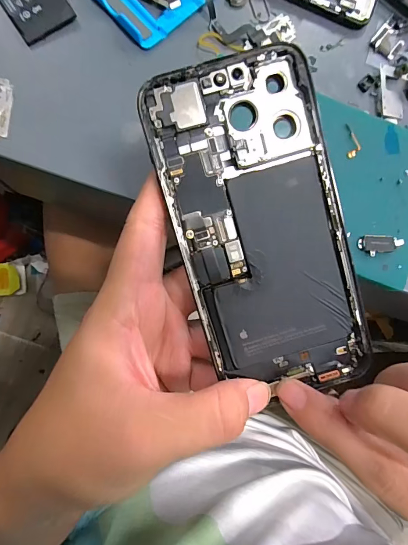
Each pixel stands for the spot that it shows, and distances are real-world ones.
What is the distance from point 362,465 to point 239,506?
0.174 meters

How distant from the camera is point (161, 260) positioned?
6.61 inches

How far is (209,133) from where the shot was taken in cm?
15.6

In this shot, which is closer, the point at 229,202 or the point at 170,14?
the point at 229,202

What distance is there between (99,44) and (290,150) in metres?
0.167

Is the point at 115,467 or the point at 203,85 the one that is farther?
the point at 203,85

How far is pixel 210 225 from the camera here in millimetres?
161

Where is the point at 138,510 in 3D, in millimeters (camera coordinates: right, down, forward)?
(-51, 188, 275)

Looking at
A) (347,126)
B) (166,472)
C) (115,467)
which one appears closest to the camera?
(115,467)

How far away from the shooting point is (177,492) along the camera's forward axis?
29.6 cm

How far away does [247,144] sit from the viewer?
0.158m

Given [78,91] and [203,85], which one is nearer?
[203,85]

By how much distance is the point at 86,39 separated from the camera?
23.7 centimetres

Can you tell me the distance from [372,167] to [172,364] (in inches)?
7.13

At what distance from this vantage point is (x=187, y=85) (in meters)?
0.151

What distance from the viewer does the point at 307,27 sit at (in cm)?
25.6

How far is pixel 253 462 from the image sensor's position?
33.9 cm

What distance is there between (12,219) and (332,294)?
26.39 inches

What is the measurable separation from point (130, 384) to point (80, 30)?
0.236m

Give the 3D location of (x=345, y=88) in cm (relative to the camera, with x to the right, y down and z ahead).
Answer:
(10.2, -13.3, 25.3)

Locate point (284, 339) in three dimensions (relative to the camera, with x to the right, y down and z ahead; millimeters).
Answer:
(39, 33, 171)

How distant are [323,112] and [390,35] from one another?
0.319 ft

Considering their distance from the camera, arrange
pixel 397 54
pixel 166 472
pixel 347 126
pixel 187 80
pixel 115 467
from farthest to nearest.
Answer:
1. pixel 166 472
2. pixel 397 54
3. pixel 347 126
4. pixel 187 80
5. pixel 115 467
